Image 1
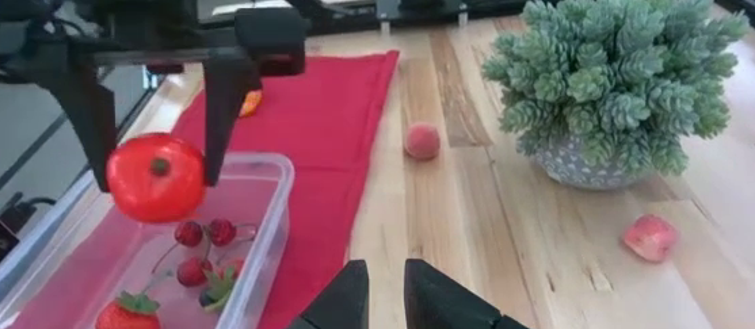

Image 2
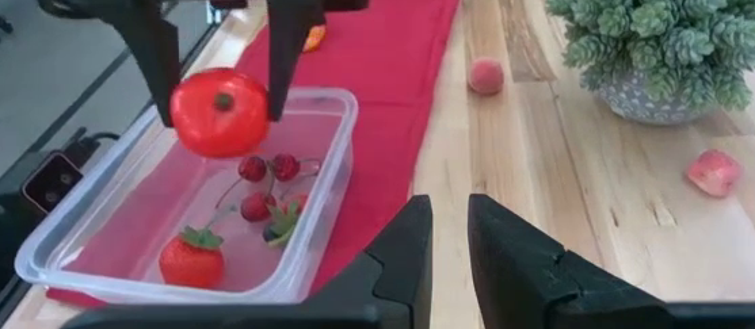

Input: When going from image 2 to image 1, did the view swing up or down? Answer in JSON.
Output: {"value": "up"}
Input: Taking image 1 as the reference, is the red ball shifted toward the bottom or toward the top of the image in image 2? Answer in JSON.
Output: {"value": "toward the top"}
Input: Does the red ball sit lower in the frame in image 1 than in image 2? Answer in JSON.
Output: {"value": "yes"}
